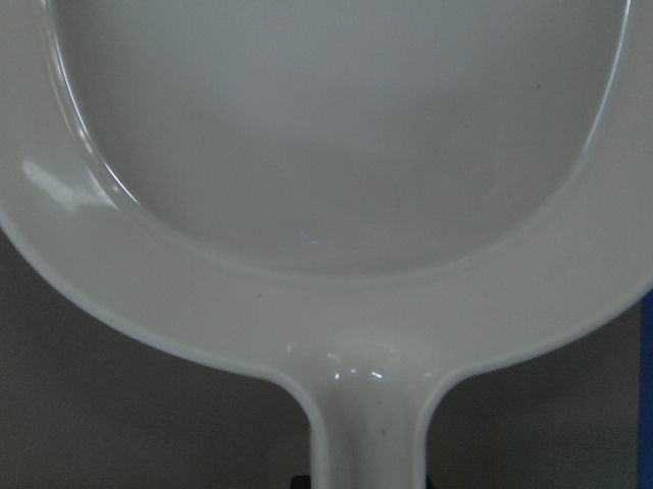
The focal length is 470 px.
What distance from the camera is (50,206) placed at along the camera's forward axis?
0.153 meters

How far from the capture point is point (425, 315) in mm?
167

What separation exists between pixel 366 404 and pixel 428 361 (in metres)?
0.024

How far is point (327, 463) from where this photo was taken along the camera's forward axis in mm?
137

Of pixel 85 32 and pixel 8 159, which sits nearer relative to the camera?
pixel 8 159

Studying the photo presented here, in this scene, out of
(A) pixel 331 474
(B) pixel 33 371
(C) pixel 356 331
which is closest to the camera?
(A) pixel 331 474

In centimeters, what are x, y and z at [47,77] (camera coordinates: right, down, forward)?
(-9.8, -6.0, 16.6)

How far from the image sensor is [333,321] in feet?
0.540

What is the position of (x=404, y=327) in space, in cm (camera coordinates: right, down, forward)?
(2.7, 2.8, 16.3)

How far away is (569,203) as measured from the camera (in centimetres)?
18.6

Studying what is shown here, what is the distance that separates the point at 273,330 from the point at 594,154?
0.143 metres

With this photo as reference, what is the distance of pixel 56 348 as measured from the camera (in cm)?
21.0

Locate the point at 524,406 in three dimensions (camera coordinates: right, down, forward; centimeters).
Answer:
(10.3, 8.3, 24.6)

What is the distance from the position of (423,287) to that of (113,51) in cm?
14.6

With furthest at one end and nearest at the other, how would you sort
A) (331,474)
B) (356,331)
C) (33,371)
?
(33,371), (356,331), (331,474)

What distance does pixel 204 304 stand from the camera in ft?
0.517

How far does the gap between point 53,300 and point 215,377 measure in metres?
0.079

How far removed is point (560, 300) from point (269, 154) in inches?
4.66

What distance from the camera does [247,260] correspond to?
0.594 ft

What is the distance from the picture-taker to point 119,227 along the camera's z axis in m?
0.166

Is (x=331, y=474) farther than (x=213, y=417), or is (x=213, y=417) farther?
(x=213, y=417)

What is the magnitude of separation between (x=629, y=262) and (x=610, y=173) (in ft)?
0.130

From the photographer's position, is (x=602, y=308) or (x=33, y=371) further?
(x=33, y=371)
